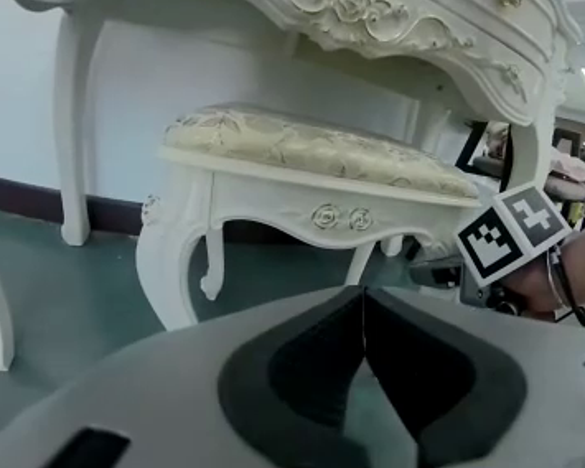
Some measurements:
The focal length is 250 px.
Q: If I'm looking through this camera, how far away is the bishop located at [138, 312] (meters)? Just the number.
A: not found
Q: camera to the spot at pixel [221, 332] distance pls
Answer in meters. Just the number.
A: 0.088
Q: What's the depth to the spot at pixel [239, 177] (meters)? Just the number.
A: 0.212
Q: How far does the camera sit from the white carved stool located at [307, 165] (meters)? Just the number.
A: 0.215
